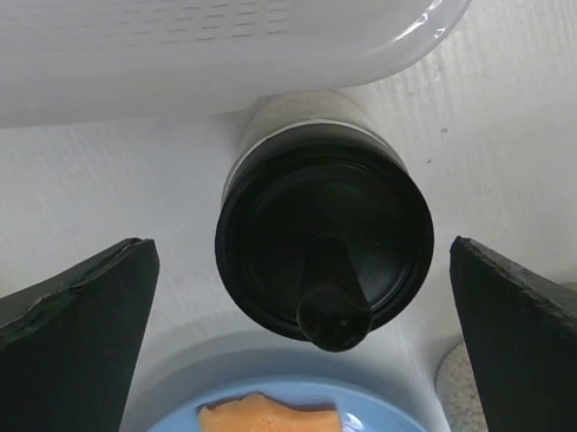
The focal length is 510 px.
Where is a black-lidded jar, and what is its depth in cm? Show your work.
Position in the image: (326, 240)
Endpoints: (230, 293), (397, 155)
Apparent span = √((397 - 230)² + (293 - 155)²) = 217 px
True span ≈ 6.2 cm
Depth = focal length · true span / apparent span = 510 · 6.2 / 217 = 14.6 cm
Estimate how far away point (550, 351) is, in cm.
8.8
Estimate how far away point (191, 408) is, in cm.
27.8
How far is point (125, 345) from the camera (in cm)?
12.4
